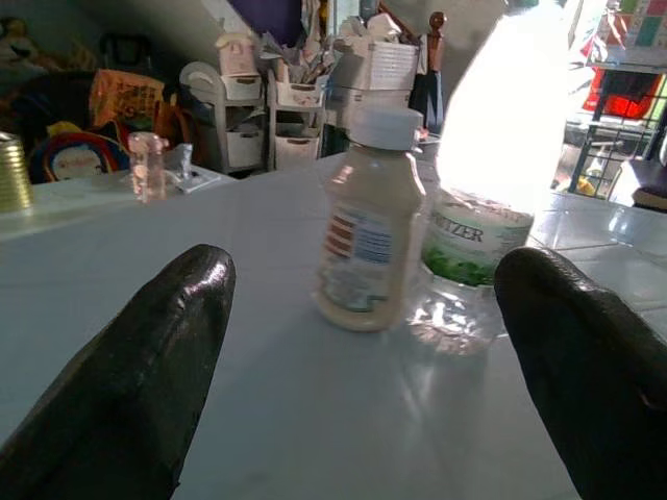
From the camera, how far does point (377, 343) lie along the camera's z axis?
0.840 feet

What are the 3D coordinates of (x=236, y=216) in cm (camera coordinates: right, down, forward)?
(-10.0, -2.9, 43.4)

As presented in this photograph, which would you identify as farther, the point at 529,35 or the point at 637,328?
the point at 529,35

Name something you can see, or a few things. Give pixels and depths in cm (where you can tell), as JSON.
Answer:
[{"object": "cream bottle", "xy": [365, 234], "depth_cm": 22.3}, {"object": "water bottle", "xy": [485, 156]}]

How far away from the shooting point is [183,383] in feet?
0.236

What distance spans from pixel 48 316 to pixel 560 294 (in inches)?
10.80

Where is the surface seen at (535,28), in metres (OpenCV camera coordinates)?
(0.094, -0.100, 0.195)

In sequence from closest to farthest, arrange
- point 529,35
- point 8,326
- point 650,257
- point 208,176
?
1. point 529,35
2. point 8,326
3. point 650,257
4. point 208,176

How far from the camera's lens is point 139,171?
1106 mm

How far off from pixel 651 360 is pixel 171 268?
83 millimetres

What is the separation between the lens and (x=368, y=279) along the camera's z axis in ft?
0.764

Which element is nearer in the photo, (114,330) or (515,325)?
(114,330)

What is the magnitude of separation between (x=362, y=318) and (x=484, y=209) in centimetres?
9.0

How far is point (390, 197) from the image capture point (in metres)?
0.218

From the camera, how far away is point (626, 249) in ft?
1.493

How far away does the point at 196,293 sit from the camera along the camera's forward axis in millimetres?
79

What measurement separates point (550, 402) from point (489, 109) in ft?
0.543

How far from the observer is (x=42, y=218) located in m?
0.997
